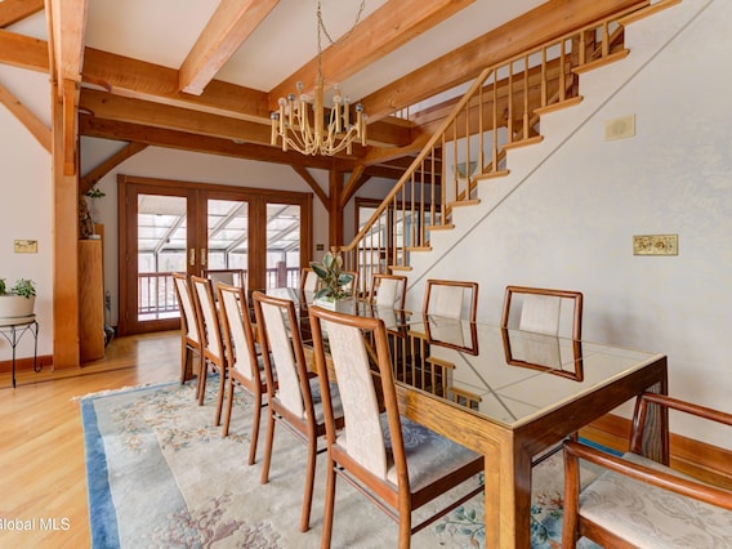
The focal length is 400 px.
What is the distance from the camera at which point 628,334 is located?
96.0 inches

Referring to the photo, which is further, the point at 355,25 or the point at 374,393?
the point at 355,25

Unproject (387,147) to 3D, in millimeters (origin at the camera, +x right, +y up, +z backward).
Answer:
(288, 1766, -5584)

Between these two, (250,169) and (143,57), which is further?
(250,169)

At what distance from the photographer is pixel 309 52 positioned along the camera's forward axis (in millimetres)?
3239

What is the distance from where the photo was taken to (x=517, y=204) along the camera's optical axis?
2.96 metres

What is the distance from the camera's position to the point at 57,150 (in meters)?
3.53

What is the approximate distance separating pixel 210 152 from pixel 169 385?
342cm

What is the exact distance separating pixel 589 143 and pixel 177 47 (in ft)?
10.1

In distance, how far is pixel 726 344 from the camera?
209 cm

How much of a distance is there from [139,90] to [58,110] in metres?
0.90

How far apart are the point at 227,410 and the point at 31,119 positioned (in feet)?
10.7

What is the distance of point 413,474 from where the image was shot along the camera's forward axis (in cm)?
128

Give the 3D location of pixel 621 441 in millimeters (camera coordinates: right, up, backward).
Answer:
(1502, -984, -2405)

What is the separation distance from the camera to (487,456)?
42.5 inches

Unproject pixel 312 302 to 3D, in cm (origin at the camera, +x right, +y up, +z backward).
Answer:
(-41, -21, -303)

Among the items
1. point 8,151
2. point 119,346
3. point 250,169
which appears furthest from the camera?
point 250,169

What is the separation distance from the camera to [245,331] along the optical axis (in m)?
2.05

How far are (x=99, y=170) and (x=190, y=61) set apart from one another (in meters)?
2.70

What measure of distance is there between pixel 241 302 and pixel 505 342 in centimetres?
134

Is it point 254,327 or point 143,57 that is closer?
point 254,327

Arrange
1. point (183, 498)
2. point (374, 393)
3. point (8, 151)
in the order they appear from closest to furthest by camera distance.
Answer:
point (374, 393)
point (183, 498)
point (8, 151)

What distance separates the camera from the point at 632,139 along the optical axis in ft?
7.85
